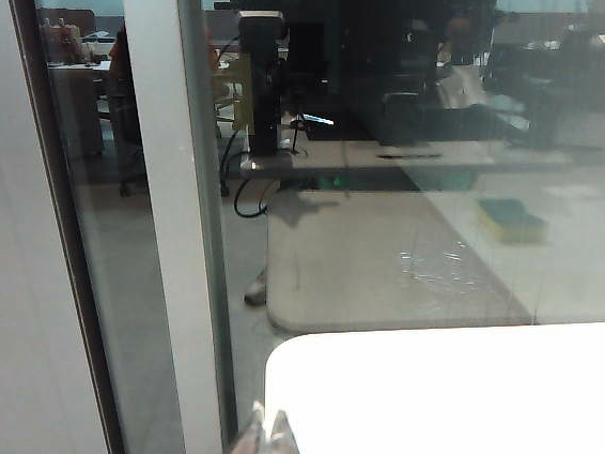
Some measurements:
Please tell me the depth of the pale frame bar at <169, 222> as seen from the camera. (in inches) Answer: Approx. 14.0 in.
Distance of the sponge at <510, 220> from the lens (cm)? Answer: Approx. 45.8 cm.
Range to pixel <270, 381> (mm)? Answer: Approx. 412 mm.
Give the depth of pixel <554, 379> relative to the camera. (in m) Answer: Approx. 0.411 m.
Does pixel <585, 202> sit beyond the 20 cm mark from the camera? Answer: Yes.
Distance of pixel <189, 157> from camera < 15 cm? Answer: No.
